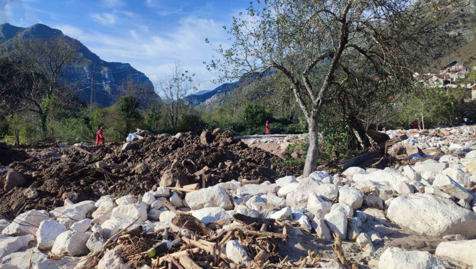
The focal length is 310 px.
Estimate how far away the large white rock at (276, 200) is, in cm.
424.6
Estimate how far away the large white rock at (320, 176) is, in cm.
527.0
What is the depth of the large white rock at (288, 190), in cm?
453.9
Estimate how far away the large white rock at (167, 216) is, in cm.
400.0
